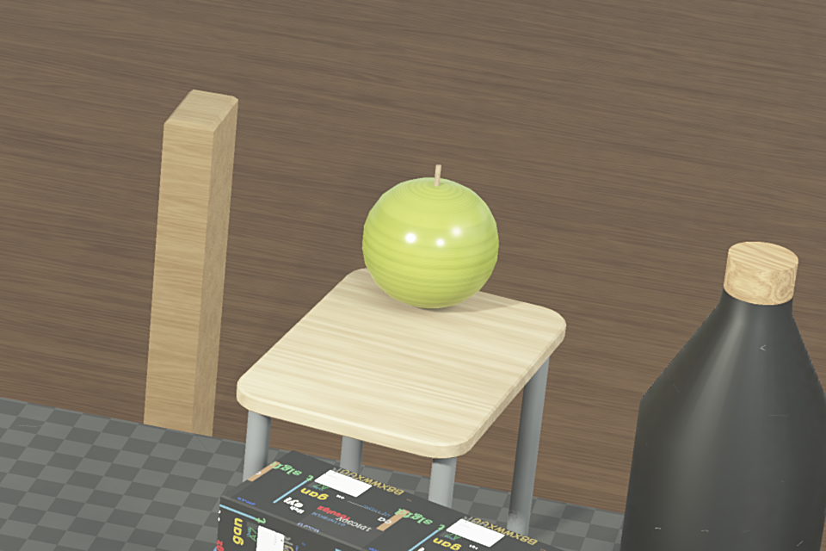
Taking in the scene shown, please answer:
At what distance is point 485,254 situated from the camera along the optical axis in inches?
62.78

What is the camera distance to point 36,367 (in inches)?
137.51

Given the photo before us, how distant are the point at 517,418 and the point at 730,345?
204.9 cm

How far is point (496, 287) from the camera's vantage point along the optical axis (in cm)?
378.0

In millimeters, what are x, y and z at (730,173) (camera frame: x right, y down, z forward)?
(390, -125, 4155)

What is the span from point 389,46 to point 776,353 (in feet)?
9.936

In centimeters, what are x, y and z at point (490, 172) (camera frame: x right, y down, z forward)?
(9.3, -12.4, 408.5)

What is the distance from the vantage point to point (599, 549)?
184.3 cm

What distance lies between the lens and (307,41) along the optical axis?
14.544 feet

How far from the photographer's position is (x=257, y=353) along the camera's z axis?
3.571 m

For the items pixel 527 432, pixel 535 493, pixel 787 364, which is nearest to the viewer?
pixel 787 364

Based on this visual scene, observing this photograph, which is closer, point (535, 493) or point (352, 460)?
point (352, 460)

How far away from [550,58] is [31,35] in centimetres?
68.2

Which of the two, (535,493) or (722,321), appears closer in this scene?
(722,321)

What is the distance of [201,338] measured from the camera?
3.080 meters

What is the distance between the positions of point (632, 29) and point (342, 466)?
2.962 metres

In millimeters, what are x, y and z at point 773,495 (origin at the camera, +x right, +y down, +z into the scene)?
(154, 94, 1446)

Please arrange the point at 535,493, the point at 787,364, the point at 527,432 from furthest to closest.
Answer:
the point at 535,493 > the point at 527,432 > the point at 787,364

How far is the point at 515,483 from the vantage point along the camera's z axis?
5.409 ft

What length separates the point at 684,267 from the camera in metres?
3.882

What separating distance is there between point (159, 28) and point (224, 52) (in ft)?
0.360

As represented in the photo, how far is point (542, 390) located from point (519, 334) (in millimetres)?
40

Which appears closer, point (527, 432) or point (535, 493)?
point (527, 432)
